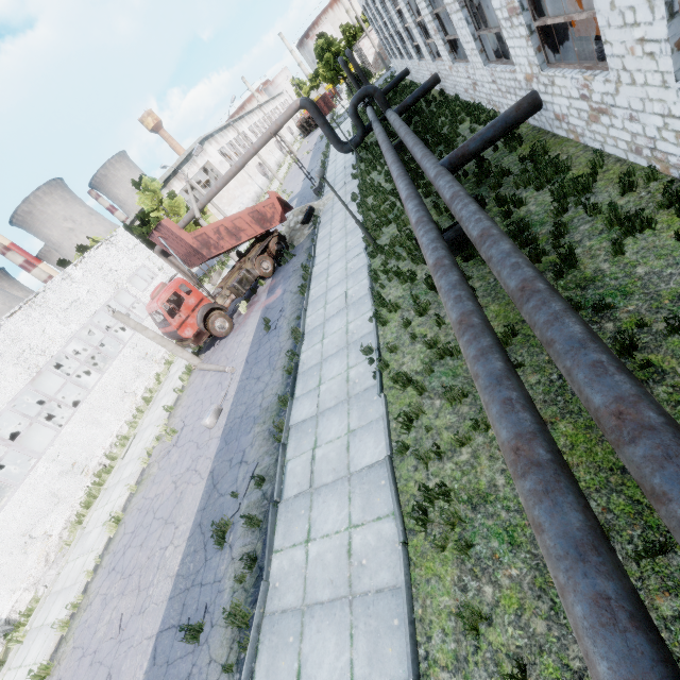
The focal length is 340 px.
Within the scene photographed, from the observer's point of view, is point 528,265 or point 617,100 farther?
point 617,100

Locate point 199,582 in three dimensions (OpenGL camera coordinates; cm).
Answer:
(-320, -552, -773)

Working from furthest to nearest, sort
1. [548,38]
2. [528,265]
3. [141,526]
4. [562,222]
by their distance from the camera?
[141,526], [548,38], [562,222], [528,265]

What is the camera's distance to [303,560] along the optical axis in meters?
6.29

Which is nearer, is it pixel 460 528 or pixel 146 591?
pixel 460 528

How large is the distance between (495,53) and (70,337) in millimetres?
24310

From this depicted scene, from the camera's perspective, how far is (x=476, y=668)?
3.87 m

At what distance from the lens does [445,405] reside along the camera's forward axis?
6383 mm

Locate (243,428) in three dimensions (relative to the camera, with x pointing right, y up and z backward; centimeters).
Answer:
(-306, -282, -1081)

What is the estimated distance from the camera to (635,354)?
4828 mm

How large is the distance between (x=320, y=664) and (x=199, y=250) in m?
16.6

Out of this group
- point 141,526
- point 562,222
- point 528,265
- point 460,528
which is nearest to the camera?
point 460,528

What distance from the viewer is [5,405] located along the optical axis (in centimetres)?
1562

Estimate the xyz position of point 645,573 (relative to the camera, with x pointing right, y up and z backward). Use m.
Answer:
(3.14, -2.40, -3.50)

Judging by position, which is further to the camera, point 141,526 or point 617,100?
point 141,526

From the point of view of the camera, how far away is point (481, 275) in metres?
8.00

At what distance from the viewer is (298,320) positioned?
43.8 ft

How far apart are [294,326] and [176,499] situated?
22.9 ft

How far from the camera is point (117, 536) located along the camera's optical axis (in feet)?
39.0

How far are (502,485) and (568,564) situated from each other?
200 cm

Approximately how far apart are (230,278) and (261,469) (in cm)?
1274

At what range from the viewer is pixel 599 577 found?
9.11ft

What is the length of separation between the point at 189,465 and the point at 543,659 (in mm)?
10915
